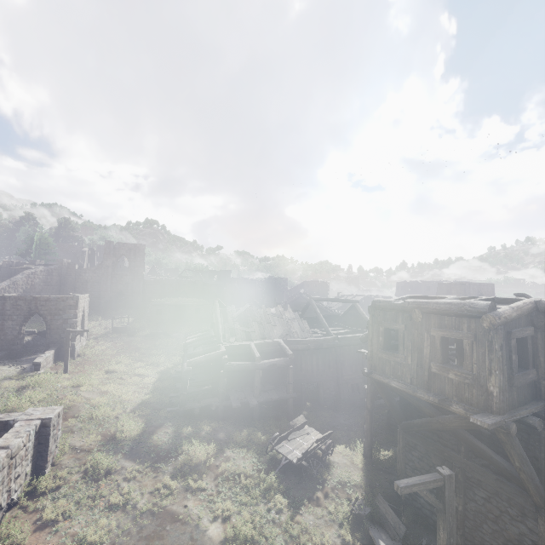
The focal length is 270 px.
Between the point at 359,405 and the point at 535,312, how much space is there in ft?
53.7

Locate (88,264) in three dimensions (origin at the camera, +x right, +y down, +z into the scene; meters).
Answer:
(-34.56, -1.52, 51.31)

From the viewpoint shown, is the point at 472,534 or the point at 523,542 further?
the point at 472,534

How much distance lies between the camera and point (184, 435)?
14.4 meters

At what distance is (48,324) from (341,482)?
85.7 feet

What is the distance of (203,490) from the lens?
1141cm

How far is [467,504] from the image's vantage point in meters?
9.66

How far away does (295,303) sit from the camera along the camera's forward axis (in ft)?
123

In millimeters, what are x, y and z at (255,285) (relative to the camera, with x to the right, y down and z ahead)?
(-4856, 3860, 79688)

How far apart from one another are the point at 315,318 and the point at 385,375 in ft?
64.2

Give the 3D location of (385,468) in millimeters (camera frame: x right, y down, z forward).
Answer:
(5771, 10039, 13938)

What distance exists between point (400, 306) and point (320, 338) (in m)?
12.3

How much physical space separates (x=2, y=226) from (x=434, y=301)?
100316 millimetres

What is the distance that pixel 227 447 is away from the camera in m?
13.8

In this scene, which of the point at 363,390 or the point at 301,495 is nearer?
the point at 301,495

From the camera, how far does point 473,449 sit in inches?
357

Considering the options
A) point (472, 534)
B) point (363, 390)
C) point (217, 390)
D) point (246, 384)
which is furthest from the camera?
point (363, 390)

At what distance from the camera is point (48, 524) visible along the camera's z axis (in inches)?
359

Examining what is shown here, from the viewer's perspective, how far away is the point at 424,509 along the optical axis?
36.3 feet

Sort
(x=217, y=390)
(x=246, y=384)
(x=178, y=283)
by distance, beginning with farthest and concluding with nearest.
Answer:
(x=178, y=283) → (x=246, y=384) → (x=217, y=390)

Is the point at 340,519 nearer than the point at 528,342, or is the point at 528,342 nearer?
the point at 528,342

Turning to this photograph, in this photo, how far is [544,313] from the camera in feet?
27.7

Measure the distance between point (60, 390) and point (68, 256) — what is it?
5928 centimetres
